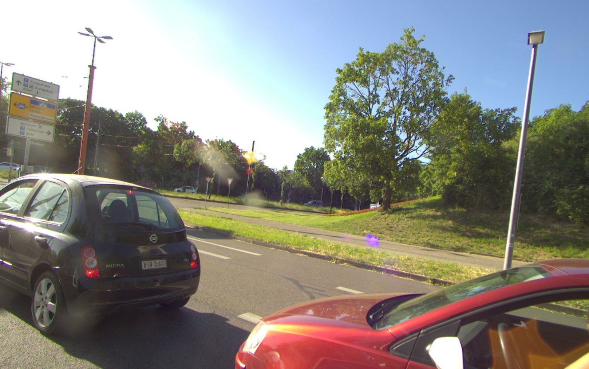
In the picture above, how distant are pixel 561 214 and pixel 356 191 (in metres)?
26.2

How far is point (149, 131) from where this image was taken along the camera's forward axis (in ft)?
248

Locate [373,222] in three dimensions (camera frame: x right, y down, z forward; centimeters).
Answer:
(503, 232, 2280)

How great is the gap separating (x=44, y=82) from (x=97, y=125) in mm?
46211

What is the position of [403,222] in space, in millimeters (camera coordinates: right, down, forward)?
(6472, 2176, 21161)

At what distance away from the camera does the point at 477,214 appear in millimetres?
19811

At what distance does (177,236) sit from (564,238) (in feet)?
57.9

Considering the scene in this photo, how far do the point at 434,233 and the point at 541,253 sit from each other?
476 centimetres

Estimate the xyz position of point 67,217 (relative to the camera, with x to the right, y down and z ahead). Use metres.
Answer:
(-2.27, 0.32, 3.59)

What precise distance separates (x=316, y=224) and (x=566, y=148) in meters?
14.9

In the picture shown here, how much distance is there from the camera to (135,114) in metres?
73.6

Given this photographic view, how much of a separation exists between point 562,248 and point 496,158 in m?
6.40

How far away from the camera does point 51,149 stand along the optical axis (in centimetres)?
6670

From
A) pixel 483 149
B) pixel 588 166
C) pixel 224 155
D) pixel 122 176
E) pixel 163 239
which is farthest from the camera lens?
pixel 122 176

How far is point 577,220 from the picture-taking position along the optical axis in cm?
1637

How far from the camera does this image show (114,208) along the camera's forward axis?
461 cm

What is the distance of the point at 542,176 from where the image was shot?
18.5 m

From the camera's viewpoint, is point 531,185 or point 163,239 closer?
point 163,239

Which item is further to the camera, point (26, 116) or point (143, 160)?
point (143, 160)

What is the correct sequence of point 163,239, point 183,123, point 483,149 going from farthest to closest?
point 183,123, point 483,149, point 163,239

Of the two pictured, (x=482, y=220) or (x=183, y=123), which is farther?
(x=183, y=123)

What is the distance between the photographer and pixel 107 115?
66239mm

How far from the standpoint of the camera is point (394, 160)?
20448 mm
